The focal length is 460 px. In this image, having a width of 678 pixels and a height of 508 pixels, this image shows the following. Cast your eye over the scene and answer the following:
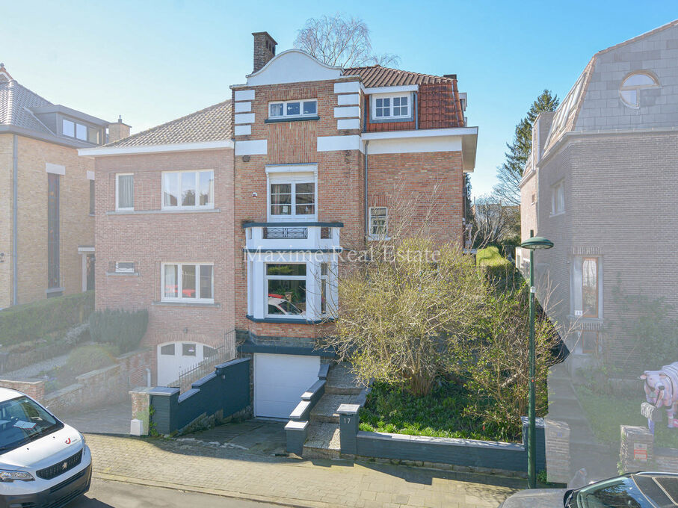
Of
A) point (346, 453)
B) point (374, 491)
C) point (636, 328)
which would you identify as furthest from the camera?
point (636, 328)

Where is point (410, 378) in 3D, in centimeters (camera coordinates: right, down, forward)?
(178, 313, 1153)

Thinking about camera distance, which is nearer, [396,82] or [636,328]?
[636,328]

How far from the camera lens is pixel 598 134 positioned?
47.6 ft

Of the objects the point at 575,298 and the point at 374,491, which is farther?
the point at 575,298

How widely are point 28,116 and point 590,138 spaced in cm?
2500

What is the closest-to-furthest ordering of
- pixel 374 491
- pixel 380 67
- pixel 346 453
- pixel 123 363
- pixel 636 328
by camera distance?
pixel 374 491, pixel 346 453, pixel 636 328, pixel 123 363, pixel 380 67

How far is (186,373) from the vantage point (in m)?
14.0

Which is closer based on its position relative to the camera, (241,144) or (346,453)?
(346,453)

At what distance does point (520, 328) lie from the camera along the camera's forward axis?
1069cm

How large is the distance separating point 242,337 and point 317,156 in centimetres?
696

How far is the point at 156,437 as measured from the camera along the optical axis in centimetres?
1125

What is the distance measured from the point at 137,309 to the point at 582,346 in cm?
1587

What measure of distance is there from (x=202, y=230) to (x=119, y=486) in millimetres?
10032

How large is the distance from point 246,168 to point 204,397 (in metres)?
8.01

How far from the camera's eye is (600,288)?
48.0 ft

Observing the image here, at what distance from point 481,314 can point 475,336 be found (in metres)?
0.55

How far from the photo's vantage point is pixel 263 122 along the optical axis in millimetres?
16448

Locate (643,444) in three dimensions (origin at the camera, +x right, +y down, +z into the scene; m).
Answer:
(5.59, 3.49, 8.42)

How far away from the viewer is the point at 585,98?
49.5 feet

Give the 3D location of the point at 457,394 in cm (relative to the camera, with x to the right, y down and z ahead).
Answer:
(304, 361, 1182)

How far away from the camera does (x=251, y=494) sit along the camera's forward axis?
27.2 feet

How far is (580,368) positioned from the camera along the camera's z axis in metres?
14.0
